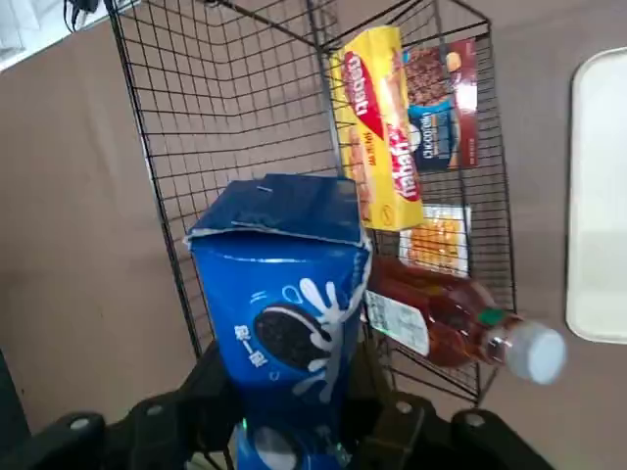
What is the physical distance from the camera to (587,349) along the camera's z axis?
537 mm

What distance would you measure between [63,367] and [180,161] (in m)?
0.84

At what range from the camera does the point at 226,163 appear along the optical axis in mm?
723

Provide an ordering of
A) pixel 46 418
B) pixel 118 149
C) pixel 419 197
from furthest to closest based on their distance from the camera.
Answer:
pixel 46 418, pixel 118 149, pixel 419 197

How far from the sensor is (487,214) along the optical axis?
0.55 metres

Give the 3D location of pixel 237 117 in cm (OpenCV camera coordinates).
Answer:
(-14.4, -22.3, 69.0)

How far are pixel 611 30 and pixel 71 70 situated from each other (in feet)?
3.24

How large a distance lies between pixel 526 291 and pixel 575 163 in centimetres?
19.0

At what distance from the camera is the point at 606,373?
0.54 metres

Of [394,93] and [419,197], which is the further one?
[419,197]

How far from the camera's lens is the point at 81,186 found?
3.006ft

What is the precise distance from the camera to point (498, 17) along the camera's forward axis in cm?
48.9

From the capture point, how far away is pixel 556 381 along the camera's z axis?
56.5 cm

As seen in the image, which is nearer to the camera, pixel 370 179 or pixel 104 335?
pixel 370 179

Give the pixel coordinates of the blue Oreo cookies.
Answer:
[280, 305]

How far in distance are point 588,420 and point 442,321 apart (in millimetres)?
435

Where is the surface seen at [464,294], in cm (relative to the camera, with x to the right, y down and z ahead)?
(12.6, 4.7, 32.0)

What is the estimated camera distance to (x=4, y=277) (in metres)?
1.17
